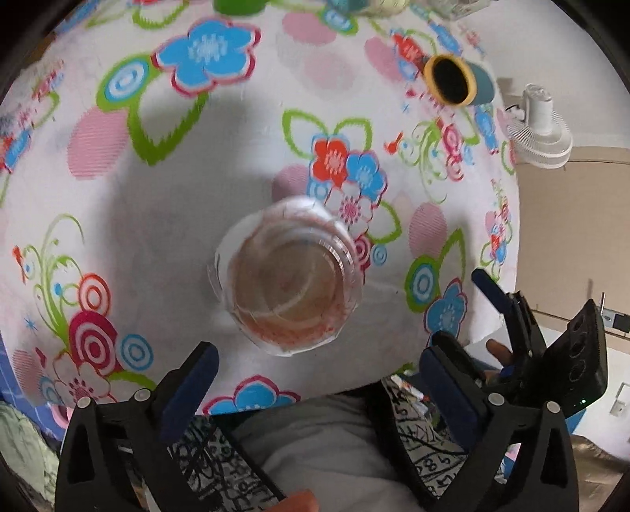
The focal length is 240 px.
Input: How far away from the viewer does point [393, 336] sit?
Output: Depth: 8.4in.
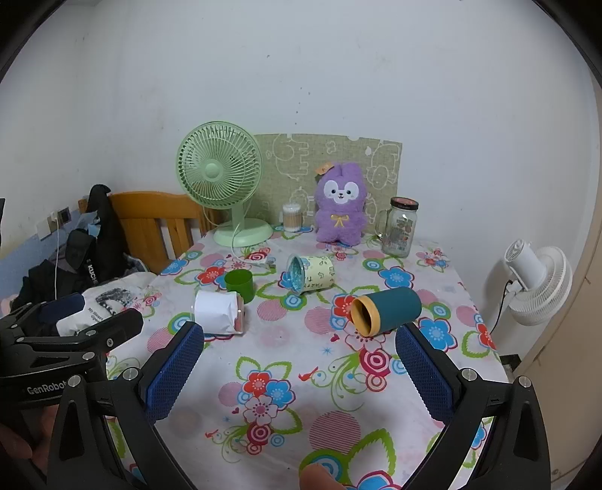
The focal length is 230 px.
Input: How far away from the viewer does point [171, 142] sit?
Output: Depth: 25.7in.
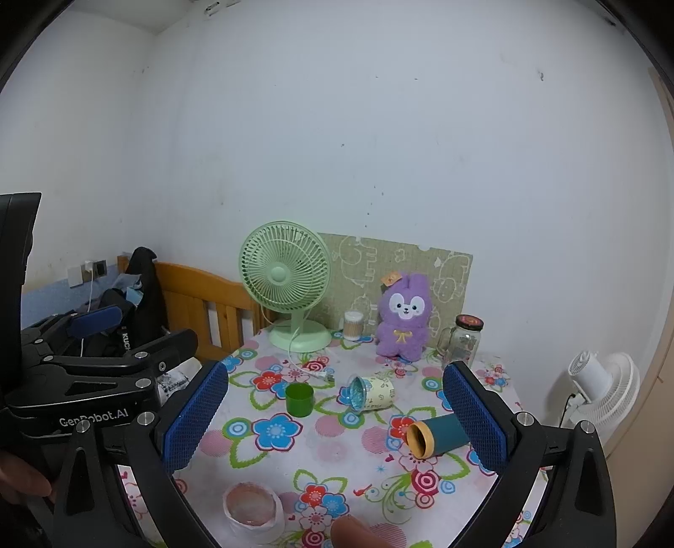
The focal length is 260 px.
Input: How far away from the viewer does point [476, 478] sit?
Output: Depth: 11.0in.
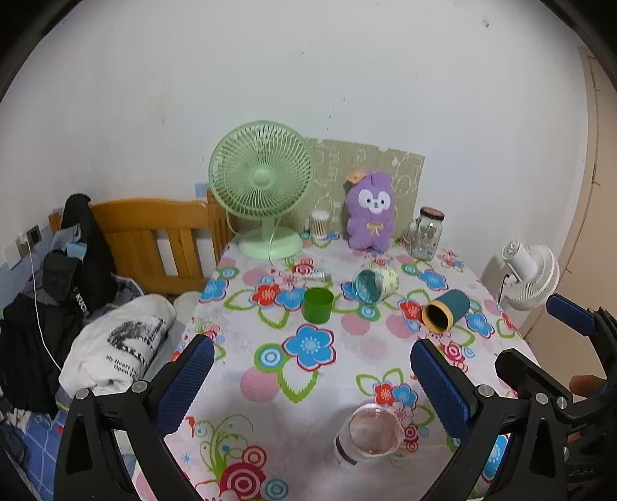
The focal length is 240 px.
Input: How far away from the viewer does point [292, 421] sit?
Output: Depth: 10.1in.
